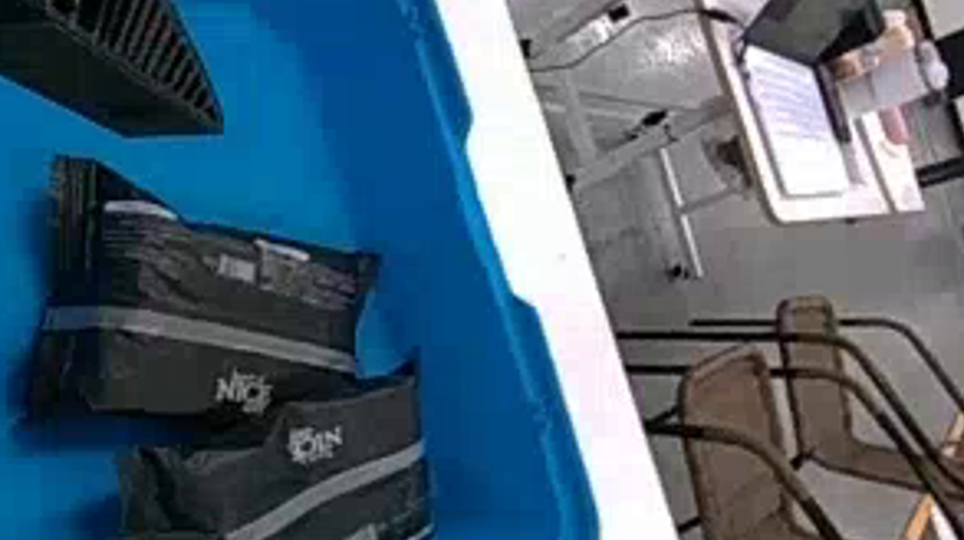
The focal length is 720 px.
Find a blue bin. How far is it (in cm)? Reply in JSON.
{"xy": [337, 166], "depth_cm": 34.8}
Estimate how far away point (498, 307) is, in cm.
31.4
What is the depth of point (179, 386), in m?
0.24
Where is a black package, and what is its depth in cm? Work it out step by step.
Position in the image: (199, 321)
Edges: (54, 286), (355, 318)
Apparent size = sqrt((355 - 54)**2 + (318 - 286)**2) = 303 px
Physical size ~ 11.2 cm
Depth = focal length * physical size / apparent size = 720 * 11.2 / 303 = 26.6 cm
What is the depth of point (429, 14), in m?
0.32
